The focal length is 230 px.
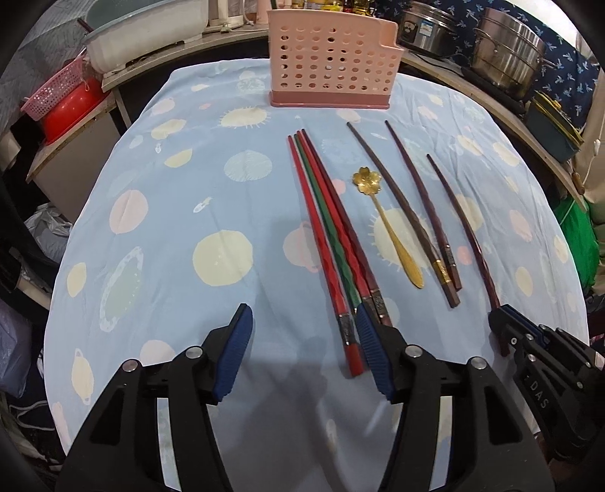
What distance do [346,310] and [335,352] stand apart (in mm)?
28

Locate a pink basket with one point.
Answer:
(56, 90)

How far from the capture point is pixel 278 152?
0.741 feet

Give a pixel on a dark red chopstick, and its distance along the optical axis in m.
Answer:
(469, 232), 0.187 m

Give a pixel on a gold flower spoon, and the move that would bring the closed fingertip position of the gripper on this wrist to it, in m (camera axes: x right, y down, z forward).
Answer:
[389,226], offset (0.072, -0.050, 0.054)

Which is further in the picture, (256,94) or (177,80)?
(177,80)

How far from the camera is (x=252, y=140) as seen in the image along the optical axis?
0.23 m

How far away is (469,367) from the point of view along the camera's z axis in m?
0.06

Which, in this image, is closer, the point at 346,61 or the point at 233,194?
the point at 233,194

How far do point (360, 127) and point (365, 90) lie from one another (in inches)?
3.07

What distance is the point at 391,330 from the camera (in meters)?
0.09

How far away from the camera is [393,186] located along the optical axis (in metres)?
0.20

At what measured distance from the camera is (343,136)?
9.71 inches

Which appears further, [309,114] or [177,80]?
[177,80]

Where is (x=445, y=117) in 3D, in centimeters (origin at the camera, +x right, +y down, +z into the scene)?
(25.2, -22.5, 30.9)

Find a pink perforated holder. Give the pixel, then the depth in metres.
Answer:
(333, 64), 0.232 metres

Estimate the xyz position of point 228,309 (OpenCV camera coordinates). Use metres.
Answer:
(-0.048, 0.041, 0.141)

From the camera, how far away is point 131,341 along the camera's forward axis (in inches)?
4.69

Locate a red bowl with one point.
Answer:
[72, 113]

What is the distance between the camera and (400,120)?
0.924 ft

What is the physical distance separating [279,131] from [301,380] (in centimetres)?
24.6

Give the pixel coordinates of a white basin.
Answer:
(143, 30)

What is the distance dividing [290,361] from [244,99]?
0.34 meters
